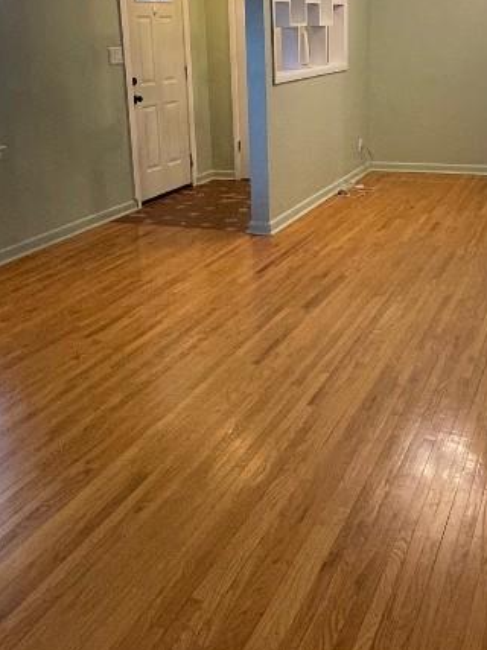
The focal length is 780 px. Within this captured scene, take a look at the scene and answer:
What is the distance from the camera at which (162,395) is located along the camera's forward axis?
10.6 feet

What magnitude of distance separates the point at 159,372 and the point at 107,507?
40.4 inches

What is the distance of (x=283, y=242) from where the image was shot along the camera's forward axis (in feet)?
17.6

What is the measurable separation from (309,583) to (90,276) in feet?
10.1

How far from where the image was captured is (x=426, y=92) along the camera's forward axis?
738 centimetres

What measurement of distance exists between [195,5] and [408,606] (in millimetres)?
6269

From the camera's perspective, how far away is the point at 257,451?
9.14ft

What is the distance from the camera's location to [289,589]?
212 cm

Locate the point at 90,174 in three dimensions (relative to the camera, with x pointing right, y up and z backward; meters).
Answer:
(-1.18, 1.16, -5.88)

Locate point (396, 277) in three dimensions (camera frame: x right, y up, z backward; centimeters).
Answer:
(90, 28, -457)

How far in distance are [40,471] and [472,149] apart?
19.5 feet

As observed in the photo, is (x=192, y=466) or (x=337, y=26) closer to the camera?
(x=192, y=466)

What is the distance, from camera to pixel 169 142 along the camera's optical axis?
6.93 meters

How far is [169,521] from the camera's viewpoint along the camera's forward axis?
2420 mm

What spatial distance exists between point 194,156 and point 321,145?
1.48m

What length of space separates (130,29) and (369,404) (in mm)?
4263

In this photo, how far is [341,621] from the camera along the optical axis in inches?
79.3

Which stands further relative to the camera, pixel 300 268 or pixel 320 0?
pixel 320 0

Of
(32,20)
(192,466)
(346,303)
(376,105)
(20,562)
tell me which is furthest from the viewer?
(376,105)

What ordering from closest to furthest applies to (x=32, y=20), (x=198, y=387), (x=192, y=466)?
(x=192, y=466) < (x=198, y=387) < (x=32, y=20)

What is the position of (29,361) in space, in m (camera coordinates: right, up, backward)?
(-0.99, -0.16, -3.63)

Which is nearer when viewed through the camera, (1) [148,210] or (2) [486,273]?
(2) [486,273]

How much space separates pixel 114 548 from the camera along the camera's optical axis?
230cm
